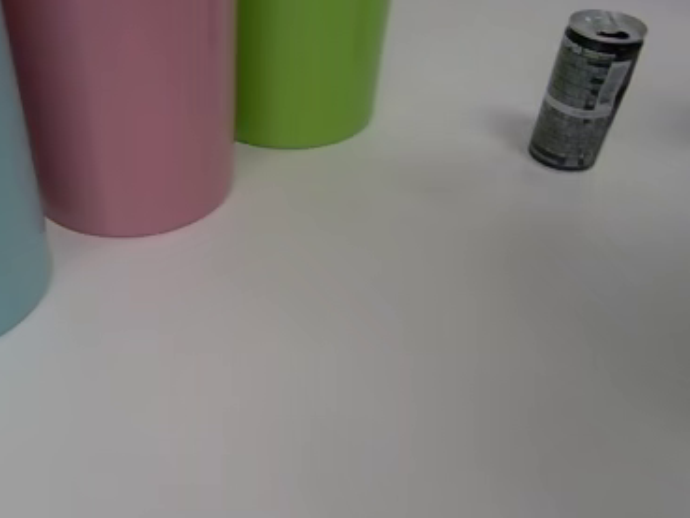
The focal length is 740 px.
Operator: Please work out how wide the can at 586,86 is. Roughly is fine.
Robot: 5 cm
